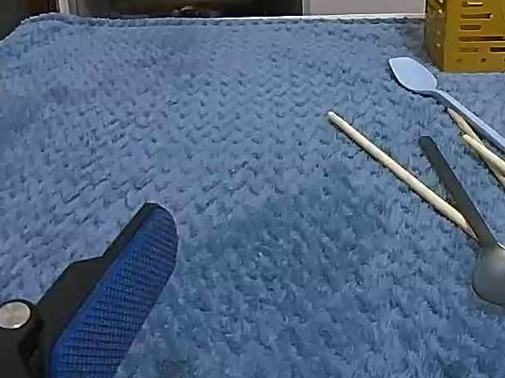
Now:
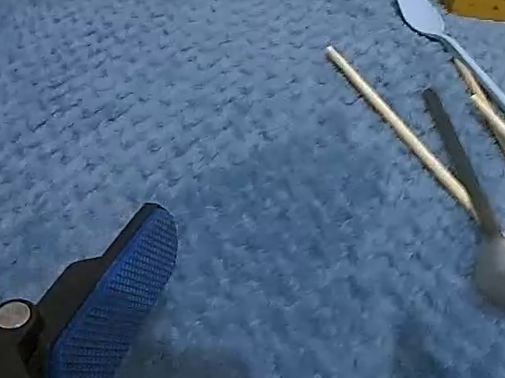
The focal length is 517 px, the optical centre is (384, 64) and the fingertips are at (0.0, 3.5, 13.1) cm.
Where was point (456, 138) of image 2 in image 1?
[452, 173]
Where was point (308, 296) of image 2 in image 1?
[320, 314]
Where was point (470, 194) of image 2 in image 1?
[466, 217]
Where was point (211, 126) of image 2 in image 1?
[228, 186]
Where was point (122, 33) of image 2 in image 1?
[142, 120]
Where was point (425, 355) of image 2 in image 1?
[431, 354]
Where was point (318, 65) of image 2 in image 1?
[321, 129]
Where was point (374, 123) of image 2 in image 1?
[375, 170]
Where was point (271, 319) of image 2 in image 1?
[286, 335]
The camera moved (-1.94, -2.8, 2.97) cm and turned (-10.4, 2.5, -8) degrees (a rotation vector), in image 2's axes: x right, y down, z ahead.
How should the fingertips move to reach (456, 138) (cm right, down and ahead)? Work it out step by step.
In image 1: (452, 173)
Lens distortion: small
Without the rotation = (452, 173) rotated by (10.4, -2.5, 8) degrees = (419, 84)
Shift in y = 84 - 138 = -54 px
Pixels from centre = 84 - 64 = 20 px
Depth = (focal length * move down - pixels from centre * move ahead) / shift = (517 * (-2.8) - 20 * 2.97) / (-54) = (-1447.6 - 59.4) / (-54) = -1507 / (-54) = 27.9 cm
Right of the camera = (x - centre x) * depth / focal length = (456 - 384) * 27.9 / 517 = 3.9 cm
Down from the camera = (y - centre y) * depth / focal length = (138 - 64) * 27.9 / 517 = 4.0 cm
Offset = (right, down, depth) - fingertips = (3.9, 4.0, 27.9) - (0.0, 3.5, 13.1) = (3.9, 0.5, 14.8) cm
Would closing now pinch that exact spot? no
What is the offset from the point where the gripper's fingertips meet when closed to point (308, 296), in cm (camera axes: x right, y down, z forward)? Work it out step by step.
In image 1: (320, 314)
Lens distortion: large, but it mostly cancels out here
Without the rotation = (320, 314) rotated by (10.4, -2.5, 8) degrees = (276, 196)
Shift in y = 196 - 296 = -100 px
Pixels from centre = 196 - 64 = 132 px
Depth = (focal length * move down - pixels from centre * move ahead) / shift = (517 * (-2.8) - 132 * 2.97) / (-100) = (-1447.6 - 392.04) / (-100) = -1839.64 / (-100) = 18.4 cm
Right of the camera ≈ -2.9 cm
Down from the camera ≈ 9.0 cm
Offset = (right, down, depth) - fingertips = (-2.9, 9.0, 18.4) - (0.0, 3.5, 13.1) = (-2.9, 5.5, 5.3) cm
Would closing now pinch that exact spot? no
